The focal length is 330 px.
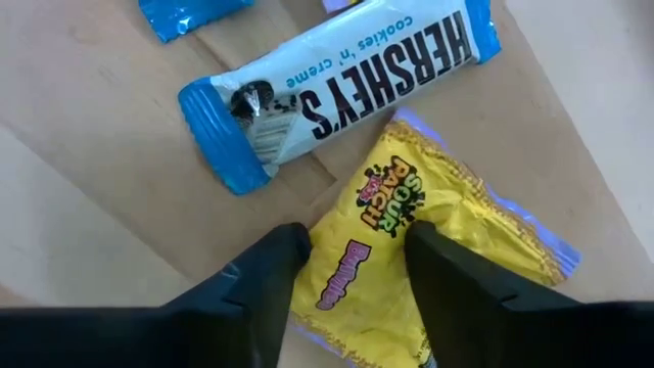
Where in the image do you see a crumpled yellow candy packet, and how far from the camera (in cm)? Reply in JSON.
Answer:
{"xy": [383, 271], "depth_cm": 10.0}

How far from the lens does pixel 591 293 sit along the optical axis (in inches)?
5.11

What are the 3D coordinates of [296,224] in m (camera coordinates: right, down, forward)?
(-0.009, 0.013, 0.102)

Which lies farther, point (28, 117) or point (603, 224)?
point (603, 224)

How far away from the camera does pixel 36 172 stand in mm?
88

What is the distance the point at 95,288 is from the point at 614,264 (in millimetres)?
184

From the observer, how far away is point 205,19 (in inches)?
3.31

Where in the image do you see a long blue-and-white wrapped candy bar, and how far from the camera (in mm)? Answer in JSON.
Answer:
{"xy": [337, 82], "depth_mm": 85}

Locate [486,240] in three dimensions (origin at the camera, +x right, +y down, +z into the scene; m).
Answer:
(0.052, 0.019, 0.107)

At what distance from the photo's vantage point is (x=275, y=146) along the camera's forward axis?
0.297ft

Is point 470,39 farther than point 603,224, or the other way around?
point 603,224

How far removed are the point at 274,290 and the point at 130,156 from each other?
0.055 m

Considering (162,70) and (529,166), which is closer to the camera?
(162,70)

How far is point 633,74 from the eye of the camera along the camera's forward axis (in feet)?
0.356

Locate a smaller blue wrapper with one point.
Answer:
(189,12)

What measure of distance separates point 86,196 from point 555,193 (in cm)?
14.9

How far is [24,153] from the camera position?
0.284 ft

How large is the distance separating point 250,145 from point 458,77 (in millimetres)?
64

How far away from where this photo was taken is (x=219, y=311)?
5.5 centimetres

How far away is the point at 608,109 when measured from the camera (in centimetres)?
11.0
